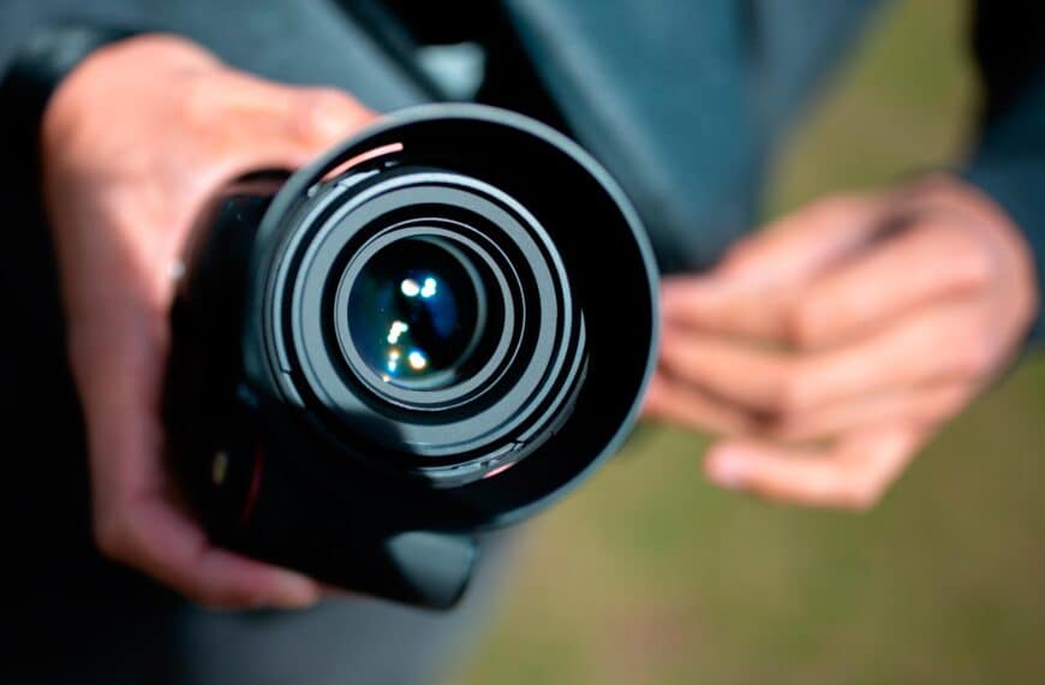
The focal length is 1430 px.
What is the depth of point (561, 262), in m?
0.317
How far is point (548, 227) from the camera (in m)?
0.318
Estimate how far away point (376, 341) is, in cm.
32.7
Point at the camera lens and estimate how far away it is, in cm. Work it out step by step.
Location: (417, 313)
Edges: (410, 388), (424, 237)
Apparent span = √((424 − 410)² + (388 − 237)²) = 152 px
True span ≈ 3.5 cm
Distance = focal length × true span ÷ apparent span = 1430 × 3.5 ÷ 152 = 32.9 cm
